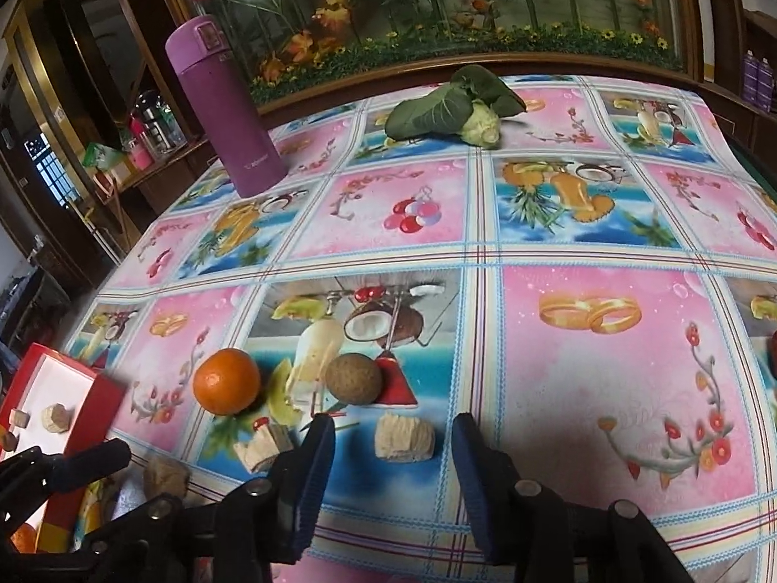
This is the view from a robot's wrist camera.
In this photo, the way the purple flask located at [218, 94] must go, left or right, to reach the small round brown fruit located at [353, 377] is right.
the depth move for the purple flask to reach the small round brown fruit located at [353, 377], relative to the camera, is closer
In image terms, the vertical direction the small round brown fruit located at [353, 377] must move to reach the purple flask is up.
